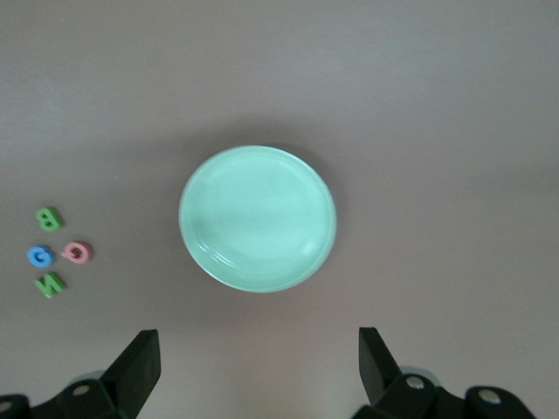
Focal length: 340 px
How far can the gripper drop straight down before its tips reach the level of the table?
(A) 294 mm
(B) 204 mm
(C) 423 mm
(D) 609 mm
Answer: A
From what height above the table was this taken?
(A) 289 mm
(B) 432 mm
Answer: B
